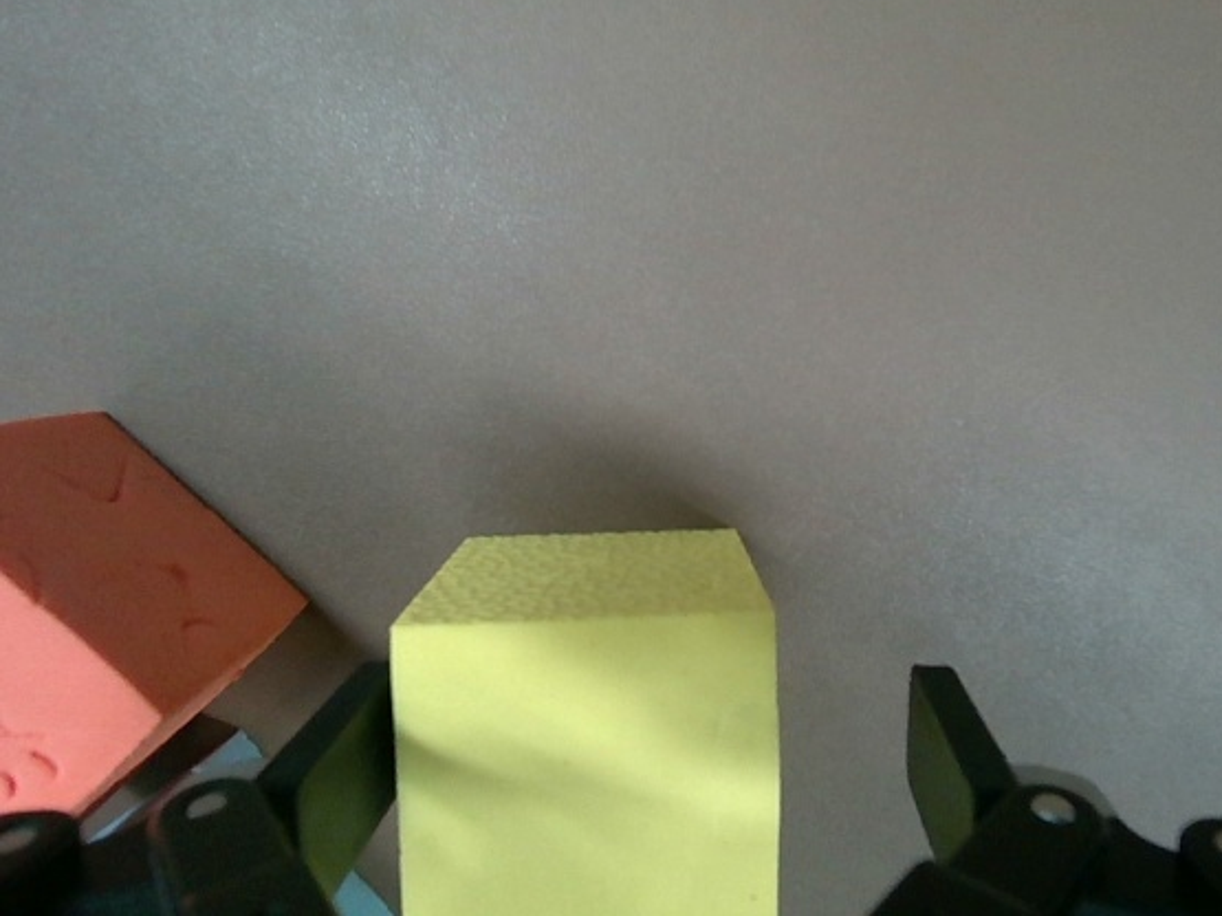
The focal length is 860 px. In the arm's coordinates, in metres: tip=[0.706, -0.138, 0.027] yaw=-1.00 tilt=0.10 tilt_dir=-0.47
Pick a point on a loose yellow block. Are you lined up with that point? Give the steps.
Loose yellow block: at (591, 721)
Where the gripper would land: (658, 719)
Offset right in the picture ≈ -0.011 m
Offset up in the picture ≈ 0.013 m
Picture right, in the arm's axes = (cos(yaw), sin(yaw)) = (cos(-1.00), sin(-1.00)) = (0.540, -0.841)
Picture up, in the arm's axes = (-sin(yaw), cos(yaw)) = (0.841, 0.540)
Move = offset right × picture right + offset up × picture up = -0.011 × (0.540, -0.841) + 0.013 × (0.841, 0.540) = (0.005, 0.016) m
Goal = tip + move = (0.706, -0.138) + (0.005, 0.016) = (0.711, -0.122) m
Length of the move = √(0.005² + 0.016²) = 0.017 m
Lined up (within 0.02 m)? 0.017 < 0.02, so yes
